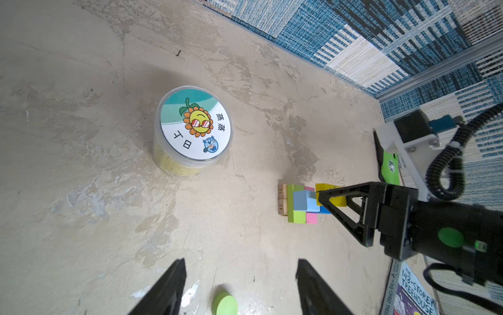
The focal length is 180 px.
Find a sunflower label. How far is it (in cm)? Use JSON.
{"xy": [191, 108], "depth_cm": 18.8}
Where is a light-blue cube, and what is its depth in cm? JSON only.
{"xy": [304, 197], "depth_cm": 28.2}
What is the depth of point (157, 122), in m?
0.168
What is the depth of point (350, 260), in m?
0.380
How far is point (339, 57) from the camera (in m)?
0.553
